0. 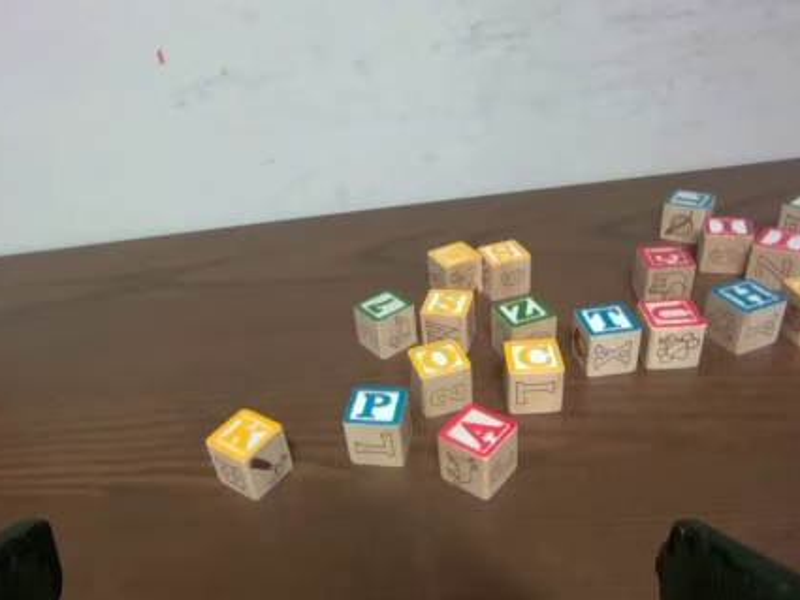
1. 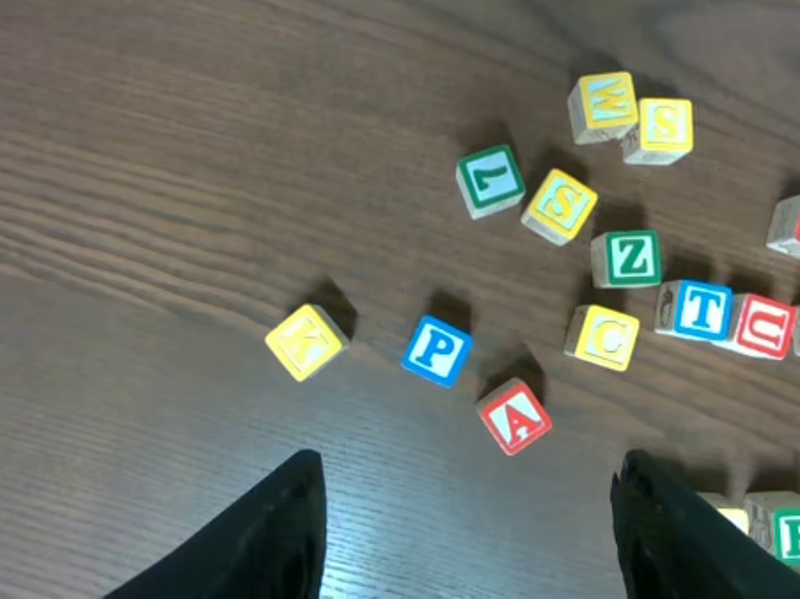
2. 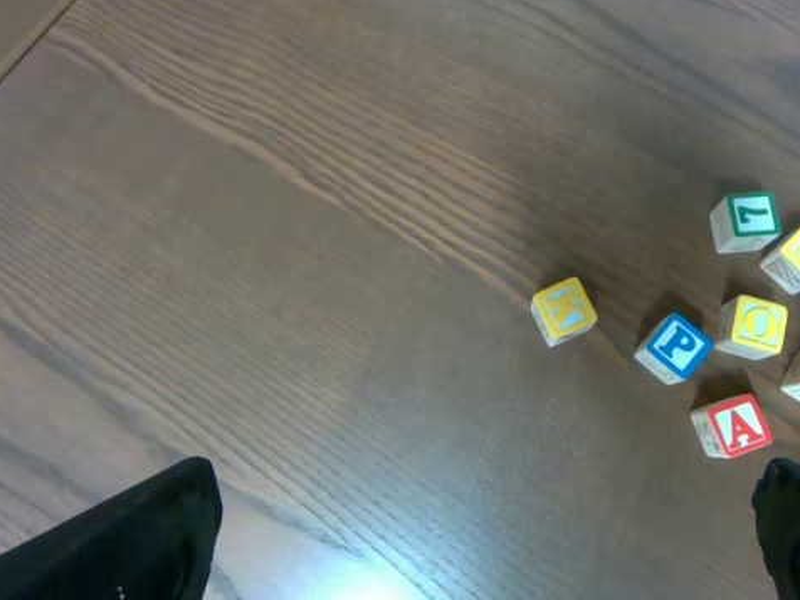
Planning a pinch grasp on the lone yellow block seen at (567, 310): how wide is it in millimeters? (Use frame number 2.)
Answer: 35 mm
